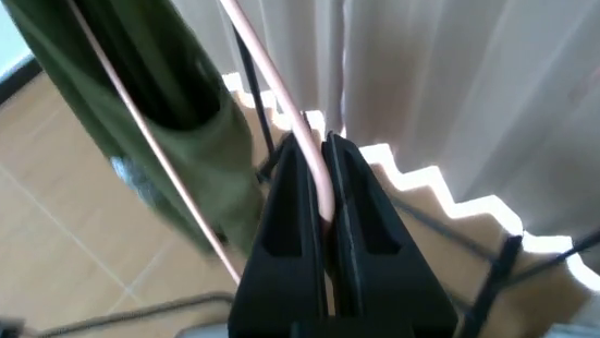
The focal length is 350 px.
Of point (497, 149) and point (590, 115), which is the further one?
point (497, 149)

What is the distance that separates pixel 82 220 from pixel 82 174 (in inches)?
7.09

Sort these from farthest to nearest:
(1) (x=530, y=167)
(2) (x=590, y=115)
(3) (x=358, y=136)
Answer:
(3) (x=358, y=136), (1) (x=530, y=167), (2) (x=590, y=115)

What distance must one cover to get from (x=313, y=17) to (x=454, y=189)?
63.9 cm

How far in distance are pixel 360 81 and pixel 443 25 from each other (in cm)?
27.3

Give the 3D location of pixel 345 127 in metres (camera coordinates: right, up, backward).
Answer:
(0.143, 0.130, -1.109)

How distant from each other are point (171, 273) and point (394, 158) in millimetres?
772

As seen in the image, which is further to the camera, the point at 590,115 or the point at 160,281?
the point at 160,281

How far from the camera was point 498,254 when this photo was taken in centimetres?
95.3

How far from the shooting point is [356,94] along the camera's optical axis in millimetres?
936

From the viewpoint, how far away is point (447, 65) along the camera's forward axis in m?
0.694

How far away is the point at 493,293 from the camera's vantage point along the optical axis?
35.71 inches

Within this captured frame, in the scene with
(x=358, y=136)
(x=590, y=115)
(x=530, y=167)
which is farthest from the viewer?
(x=358, y=136)

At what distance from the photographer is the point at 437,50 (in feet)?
2.251

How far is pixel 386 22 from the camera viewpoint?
67.7 centimetres

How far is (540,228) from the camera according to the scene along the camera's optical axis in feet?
3.152

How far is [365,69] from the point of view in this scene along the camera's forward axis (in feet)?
2.701

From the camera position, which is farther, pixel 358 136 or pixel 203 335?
pixel 358 136

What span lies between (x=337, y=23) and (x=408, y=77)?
0.197m

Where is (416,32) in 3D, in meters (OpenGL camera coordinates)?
(0.225, 0.264, -0.684)

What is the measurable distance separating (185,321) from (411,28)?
95.2 cm

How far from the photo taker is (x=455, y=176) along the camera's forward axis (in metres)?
1.009

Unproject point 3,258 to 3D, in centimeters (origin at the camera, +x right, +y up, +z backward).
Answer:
(-101.4, -30.8, -119.4)
